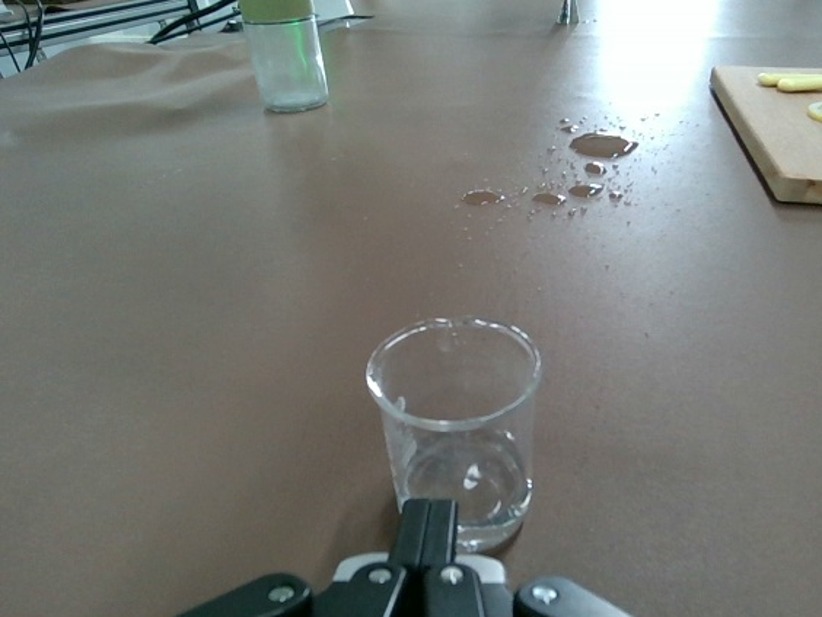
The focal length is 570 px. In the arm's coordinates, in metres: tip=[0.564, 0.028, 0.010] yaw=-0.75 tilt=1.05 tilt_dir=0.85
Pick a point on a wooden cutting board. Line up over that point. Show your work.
Wooden cutting board: pixel (808, 159)
Where the gripper would land: (437, 562)
Offset right in the image ≈ 0.248 m
Offset up in the image ≈ 0.281 m
Image right, in the arm's axes = (cos(yaw), sin(yaw)) = (cos(-0.75), sin(-0.75)) = (0.732, -0.682)
Image up, in the arm's axes = (-sin(yaw), cos(yaw)) = (0.682, 0.732)
Move = offset right × image right + offset up × image up = 0.248 × (0.732, -0.682) + 0.281 × (0.682, 0.732) = (0.373, 0.037) m
Target = tip + move = (0.564, 0.028) + (0.373, 0.037) = (0.937, 0.065) m
Distance to move = √(0.373² + 0.037²) = 0.375 m
Lined up before moving (within 0.02 m)? 0.375 ≥ 0.02, so no
